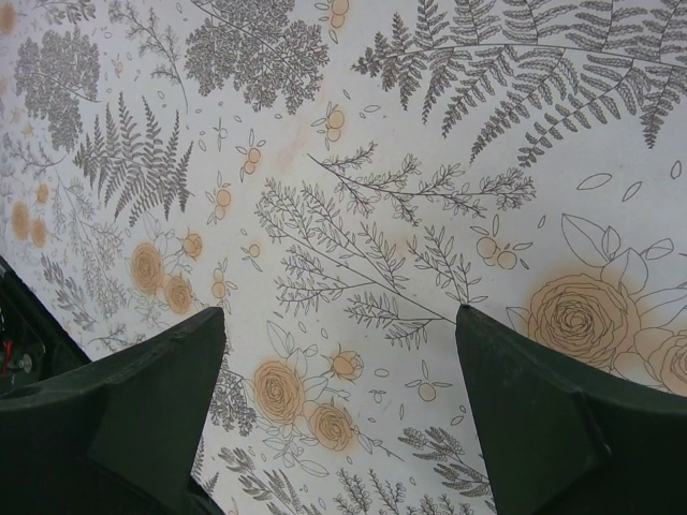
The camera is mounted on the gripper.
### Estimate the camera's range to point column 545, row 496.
~83 mm

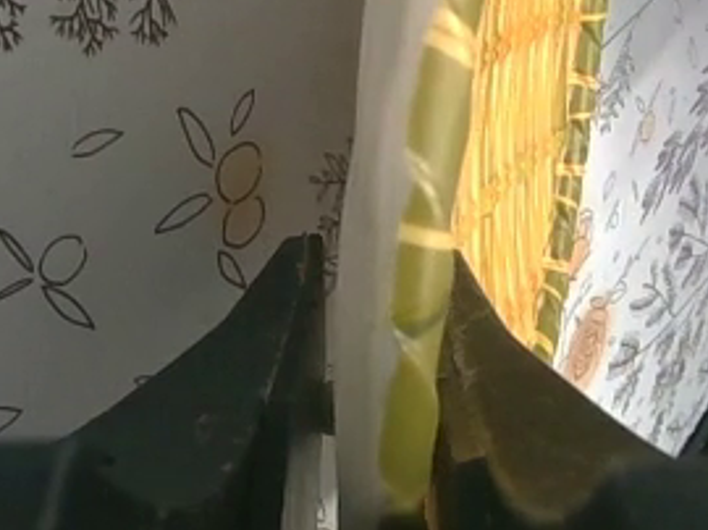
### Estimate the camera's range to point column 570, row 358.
~283 mm

